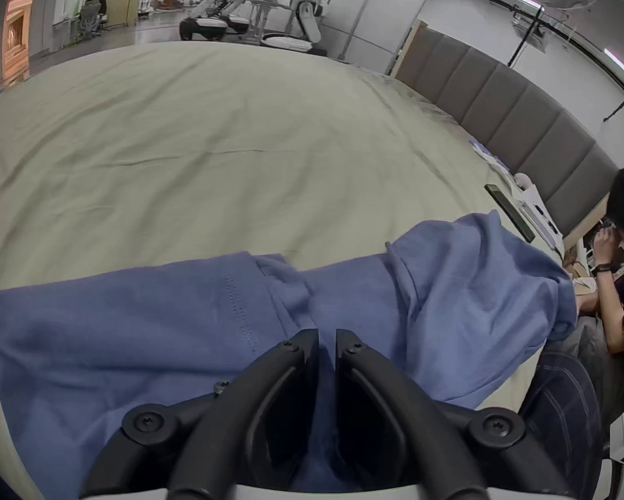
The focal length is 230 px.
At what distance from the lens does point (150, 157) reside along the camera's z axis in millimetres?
181

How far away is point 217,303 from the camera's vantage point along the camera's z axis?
0.376 feet

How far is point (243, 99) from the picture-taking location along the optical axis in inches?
11.90

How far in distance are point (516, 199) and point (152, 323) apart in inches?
29.60

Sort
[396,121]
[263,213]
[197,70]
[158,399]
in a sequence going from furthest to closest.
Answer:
[396,121] → [197,70] → [263,213] → [158,399]

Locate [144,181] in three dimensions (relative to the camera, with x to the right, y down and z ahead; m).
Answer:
(-0.147, -0.056, 0.165)

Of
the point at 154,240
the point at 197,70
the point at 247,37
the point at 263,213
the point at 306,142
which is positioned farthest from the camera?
the point at 247,37

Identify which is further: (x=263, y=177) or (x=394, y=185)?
(x=394, y=185)

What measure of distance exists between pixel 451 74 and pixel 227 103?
100.6 cm

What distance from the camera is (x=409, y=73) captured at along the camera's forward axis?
0.877 m

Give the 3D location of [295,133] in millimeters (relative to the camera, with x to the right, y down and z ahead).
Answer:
(-23, -150, 275)

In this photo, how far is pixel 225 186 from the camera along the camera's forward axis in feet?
0.618

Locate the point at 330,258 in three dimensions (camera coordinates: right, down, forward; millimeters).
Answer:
(14, 6, 179)

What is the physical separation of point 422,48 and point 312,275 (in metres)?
1.280

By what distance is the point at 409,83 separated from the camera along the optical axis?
2.959ft

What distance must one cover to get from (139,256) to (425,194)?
322 millimetres

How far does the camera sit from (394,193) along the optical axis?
0.261m

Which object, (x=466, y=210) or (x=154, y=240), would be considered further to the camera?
(x=466, y=210)

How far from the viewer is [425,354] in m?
0.120

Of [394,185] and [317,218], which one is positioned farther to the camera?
[394,185]

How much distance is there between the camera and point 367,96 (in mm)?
510

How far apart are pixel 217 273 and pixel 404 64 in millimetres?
1340

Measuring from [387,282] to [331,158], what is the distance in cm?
17.5
